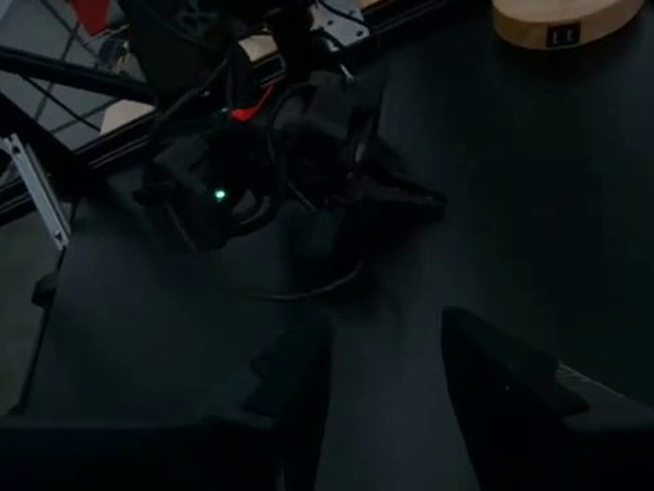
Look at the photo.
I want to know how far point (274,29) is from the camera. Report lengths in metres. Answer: Approx. 0.517m.
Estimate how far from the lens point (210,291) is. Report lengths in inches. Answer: Approx. 17.0in.
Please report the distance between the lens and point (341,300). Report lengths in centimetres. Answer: Approx. 36.9cm.
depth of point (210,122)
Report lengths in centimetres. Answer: Approx. 34.4cm.
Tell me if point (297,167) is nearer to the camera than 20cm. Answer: No.
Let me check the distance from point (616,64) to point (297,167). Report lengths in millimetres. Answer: Approx. 303mm.
